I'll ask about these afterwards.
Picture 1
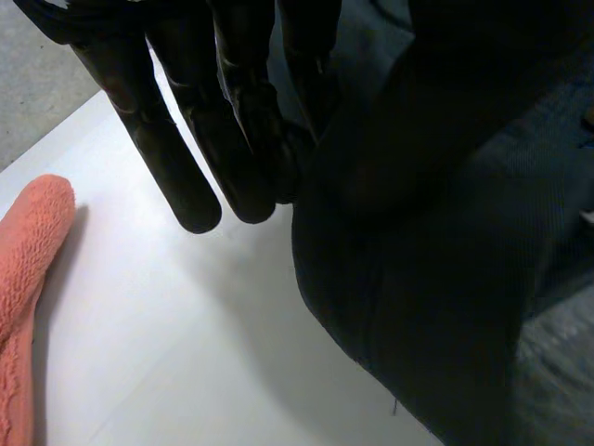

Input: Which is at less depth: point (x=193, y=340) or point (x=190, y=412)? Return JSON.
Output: {"value": "point (x=190, y=412)"}
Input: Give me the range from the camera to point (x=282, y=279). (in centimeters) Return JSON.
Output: {"value_cm": 16.7}
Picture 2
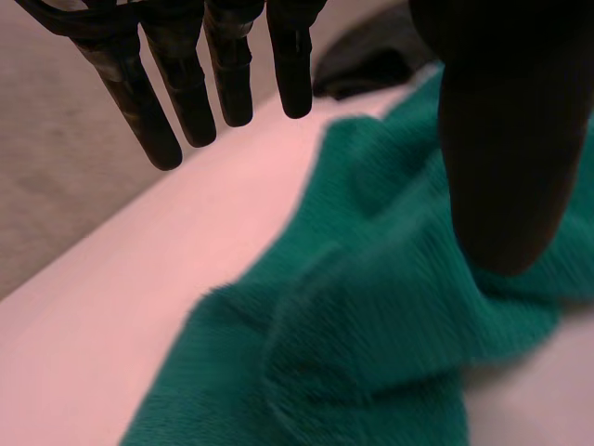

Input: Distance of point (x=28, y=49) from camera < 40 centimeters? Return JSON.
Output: {"value": false}
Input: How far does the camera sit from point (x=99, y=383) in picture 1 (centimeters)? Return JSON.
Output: {"value_cm": 17.3}
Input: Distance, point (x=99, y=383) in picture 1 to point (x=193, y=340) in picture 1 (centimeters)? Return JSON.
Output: {"value_cm": 5.2}
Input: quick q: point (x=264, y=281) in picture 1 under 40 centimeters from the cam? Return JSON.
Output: {"value": true}
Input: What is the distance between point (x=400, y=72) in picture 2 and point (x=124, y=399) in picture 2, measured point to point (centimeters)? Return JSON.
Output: {"value_cm": 49.5}
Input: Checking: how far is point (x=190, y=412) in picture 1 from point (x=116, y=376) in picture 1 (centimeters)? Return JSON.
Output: {"value_cm": 5.1}
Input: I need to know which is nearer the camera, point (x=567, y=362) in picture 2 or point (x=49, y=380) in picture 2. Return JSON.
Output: {"value": "point (x=567, y=362) in picture 2"}
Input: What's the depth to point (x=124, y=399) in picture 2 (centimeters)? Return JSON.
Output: {"value_cm": 23.7}
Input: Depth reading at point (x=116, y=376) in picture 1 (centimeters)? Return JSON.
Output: {"value_cm": 17.2}
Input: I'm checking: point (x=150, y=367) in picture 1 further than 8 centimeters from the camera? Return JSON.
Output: {"value": true}
